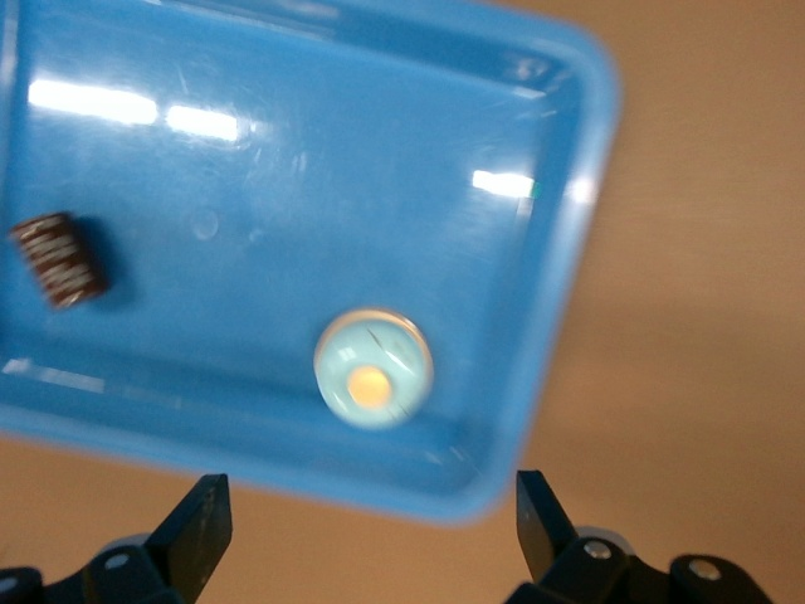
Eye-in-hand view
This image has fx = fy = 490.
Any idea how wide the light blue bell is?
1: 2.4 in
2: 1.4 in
1
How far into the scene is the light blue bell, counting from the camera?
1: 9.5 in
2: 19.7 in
1
